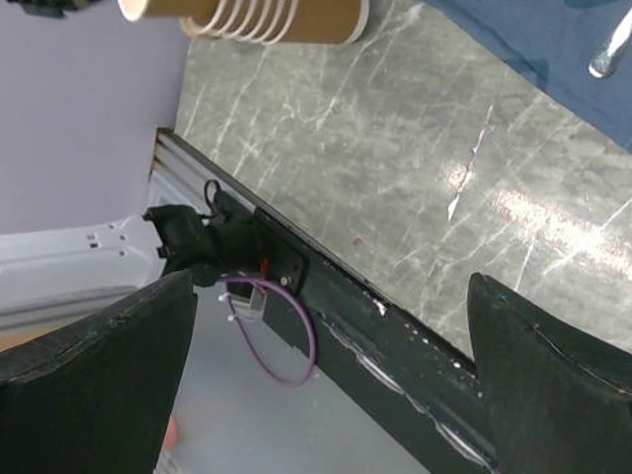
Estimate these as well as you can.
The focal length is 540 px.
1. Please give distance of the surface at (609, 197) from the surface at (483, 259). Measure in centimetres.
approx 11.7 centimetres
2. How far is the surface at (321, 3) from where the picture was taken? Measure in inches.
Depth: 18.9 inches.
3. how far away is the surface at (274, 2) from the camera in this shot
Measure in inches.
17.8 inches.
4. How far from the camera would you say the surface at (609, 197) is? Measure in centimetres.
Maybe 37.6 centimetres.
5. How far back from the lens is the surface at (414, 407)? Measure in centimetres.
I'd estimate 52.5 centimetres.
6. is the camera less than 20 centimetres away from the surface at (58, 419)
yep
